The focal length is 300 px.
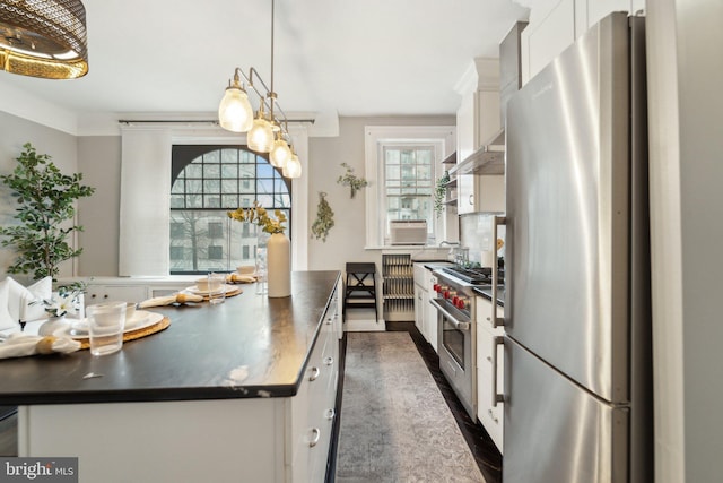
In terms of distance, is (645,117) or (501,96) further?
(501,96)

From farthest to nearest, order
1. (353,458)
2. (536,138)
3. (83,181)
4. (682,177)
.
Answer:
1. (83,181)
2. (353,458)
3. (536,138)
4. (682,177)

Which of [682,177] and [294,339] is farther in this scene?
[294,339]

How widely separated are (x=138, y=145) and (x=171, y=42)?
1940mm

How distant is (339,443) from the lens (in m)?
1.71

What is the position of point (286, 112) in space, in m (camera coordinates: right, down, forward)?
(-0.94, -1.61, 3.73)

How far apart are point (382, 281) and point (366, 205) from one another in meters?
1.00

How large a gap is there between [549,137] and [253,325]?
1176 mm

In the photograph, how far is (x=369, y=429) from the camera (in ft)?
6.02

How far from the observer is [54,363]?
753 millimetres

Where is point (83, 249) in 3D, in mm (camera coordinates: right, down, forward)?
(-3520, 100, 3768)

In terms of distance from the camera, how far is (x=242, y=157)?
3959 millimetres

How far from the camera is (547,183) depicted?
0.96 meters

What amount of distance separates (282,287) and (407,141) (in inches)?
117

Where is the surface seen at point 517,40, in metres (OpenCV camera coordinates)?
(1.10, -1.41, 2.09)

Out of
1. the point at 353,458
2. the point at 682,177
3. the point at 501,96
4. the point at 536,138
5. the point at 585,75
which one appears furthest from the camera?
the point at 501,96

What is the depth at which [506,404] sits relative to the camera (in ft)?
4.09

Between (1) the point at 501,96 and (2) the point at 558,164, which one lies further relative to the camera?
(1) the point at 501,96

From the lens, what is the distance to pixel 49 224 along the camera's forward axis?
10.6 ft

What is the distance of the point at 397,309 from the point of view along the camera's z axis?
12.7 ft

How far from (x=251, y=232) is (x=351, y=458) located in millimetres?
3039

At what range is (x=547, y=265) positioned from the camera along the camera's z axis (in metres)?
0.95

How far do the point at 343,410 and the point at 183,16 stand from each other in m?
2.93
